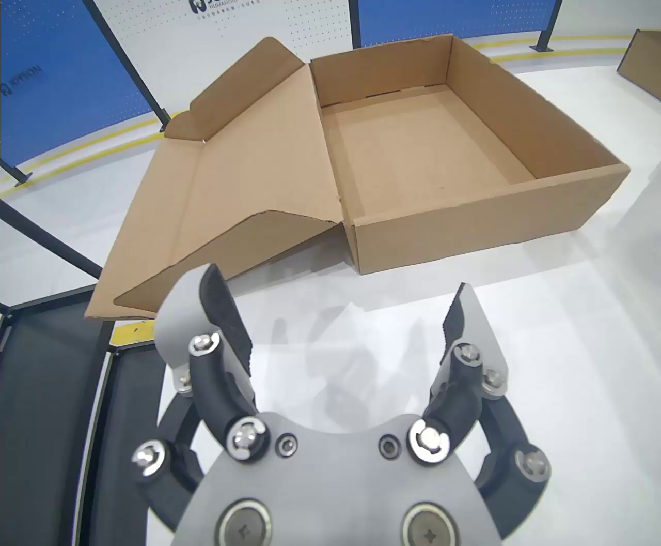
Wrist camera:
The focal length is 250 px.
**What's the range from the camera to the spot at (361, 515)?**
Depth: 4.9 centimeters.

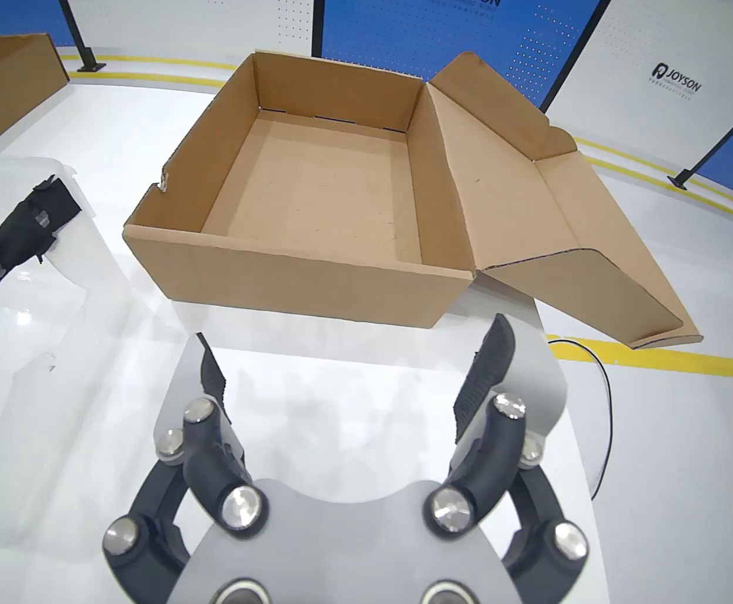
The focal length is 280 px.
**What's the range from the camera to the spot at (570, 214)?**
Depth: 36.6 centimeters.

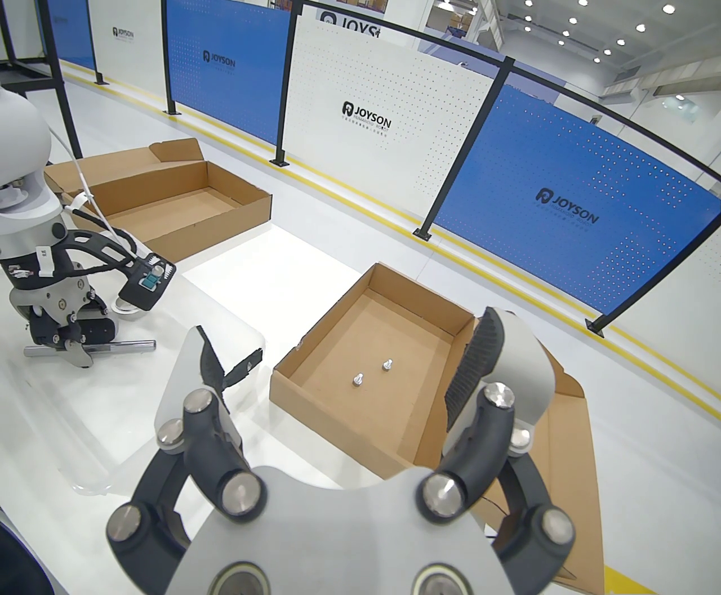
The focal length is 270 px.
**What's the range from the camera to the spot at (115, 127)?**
Depth: 196.6 centimeters.

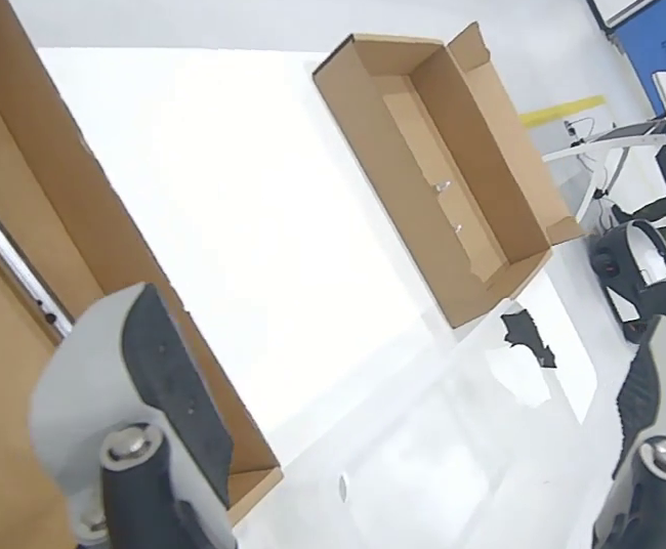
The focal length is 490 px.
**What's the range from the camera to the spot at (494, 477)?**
Depth: 50.7 centimeters.

